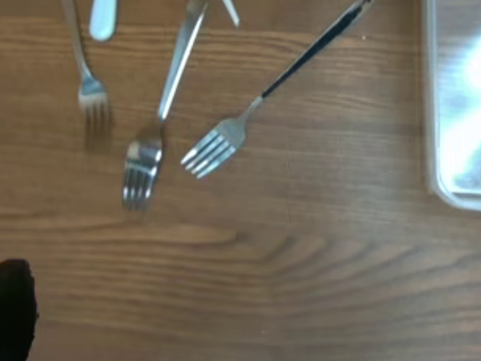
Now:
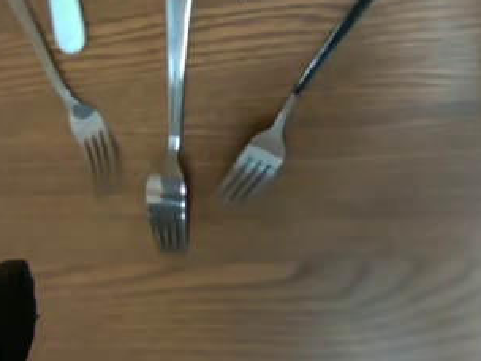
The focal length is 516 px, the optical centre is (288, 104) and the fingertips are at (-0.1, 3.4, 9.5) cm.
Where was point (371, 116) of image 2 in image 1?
[312, 123]
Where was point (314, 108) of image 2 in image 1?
[273, 110]
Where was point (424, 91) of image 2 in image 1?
[353, 111]
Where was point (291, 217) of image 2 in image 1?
[238, 192]
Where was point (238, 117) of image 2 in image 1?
[214, 109]
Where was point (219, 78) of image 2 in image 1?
[207, 78]
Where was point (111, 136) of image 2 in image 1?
[109, 108]
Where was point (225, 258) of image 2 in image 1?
[176, 220]
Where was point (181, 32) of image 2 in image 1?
[187, 41]
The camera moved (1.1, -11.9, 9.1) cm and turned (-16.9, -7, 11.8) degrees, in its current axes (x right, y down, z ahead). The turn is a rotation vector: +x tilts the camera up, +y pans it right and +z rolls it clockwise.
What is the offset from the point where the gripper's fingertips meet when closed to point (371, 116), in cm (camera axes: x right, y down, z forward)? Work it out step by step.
Match in image 1: (312, 123)
Lens distortion: small
With the camera's turn undone = (312, 123) rotated by (16.9, 7, -11.8) degrees = (365, -45)
Disparity in y = -45 - 116 = -161 px
Pixels from centre = -45 - 104 = -149 px
Depth = (focal length · move down - pixels from centre · move ahead) / disparity = (516 · (-11.9) - (-149) · 9.1) / (-161) = (-6140.4 - (-1355.9)) / (-161) = -4784.5 / (-161) = 29.7 cm
Right of the camera = (x - centre x) · depth / focal length = (371 - 288) · 29.7 / 516 = 4.8 cm
Down from the camera = (y - centre y) · depth / focal length = (116 - 104) · 29.7 / 516 = 0.7 cm
From the fingertips = (right, down, depth) - fingertips = (4.8, 0.7, 29.7) - (-0.1, 3.4, 9.5) = (4.9, -2.7, 20.2) cm
Between the fingers? no
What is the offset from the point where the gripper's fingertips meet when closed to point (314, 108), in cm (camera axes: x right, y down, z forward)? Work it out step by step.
Match in image 1: (273, 110)
Lens distortion: small
With the camera's turn undone = (273, 110) rotated by (16.9, 7, -11.8) degrees = (322, -49)
Disparity in y = -49 - 108 = -157 px
Pixels from centre = -49 - 104 = -153 px
Depth = (focal length · move down - pixels from centre · move ahead) / disparity = (516 · (-11.9) - (-153) · 9.1) / (-157) = (-6140.4 - (-1392.3)) / (-157) = -4748.1 / (-157) = 30.2 cm
Right of the camera = (x - centre x) · depth / focal length = (314 - 288) · 30.2 / 516 = 1.5 cm
Down from the camera = (y - centre y) · depth / focal length = (108 - 104) · 30.2 / 516 = 0.2 cm
From the fingertips = (right, down, depth) - fingertips = (1.5, 0.2, 30.2) - (-0.1, 3.4, 9.5) = (1.6, -3.2, 20.7) cm
Between the fingers? no
